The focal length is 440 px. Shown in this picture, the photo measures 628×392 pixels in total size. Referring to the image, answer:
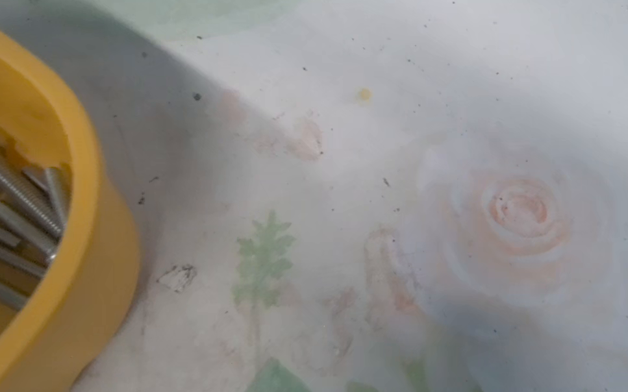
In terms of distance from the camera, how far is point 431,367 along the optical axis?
16.2 cm

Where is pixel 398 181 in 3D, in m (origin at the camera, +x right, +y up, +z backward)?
(0.038, 0.006, -0.188)

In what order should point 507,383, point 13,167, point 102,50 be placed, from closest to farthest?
point 507,383
point 13,167
point 102,50

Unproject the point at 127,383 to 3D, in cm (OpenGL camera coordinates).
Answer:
(-6.1, -6.0, -16.4)

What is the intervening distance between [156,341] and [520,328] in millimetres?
138

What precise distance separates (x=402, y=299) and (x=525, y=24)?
156mm

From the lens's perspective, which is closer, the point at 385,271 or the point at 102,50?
the point at 385,271

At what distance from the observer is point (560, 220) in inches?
7.15

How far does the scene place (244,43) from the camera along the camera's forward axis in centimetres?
21.3

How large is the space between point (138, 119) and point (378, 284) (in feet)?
0.39

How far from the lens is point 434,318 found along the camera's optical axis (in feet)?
0.55

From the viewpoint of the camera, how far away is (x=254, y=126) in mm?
198

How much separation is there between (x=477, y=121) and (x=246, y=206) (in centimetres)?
11.2

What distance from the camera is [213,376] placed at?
0.16 m

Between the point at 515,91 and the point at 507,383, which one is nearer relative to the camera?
the point at 507,383

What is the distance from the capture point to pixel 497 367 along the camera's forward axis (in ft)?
0.53

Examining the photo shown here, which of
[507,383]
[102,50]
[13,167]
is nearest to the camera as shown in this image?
[507,383]

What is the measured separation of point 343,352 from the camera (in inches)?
6.50

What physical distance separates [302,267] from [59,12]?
0.515ft

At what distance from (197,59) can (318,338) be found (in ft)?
0.42

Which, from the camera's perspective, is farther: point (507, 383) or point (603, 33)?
point (603, 33)

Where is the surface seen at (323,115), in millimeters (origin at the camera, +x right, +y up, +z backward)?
(6, 34, -200)

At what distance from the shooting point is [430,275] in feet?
0.57
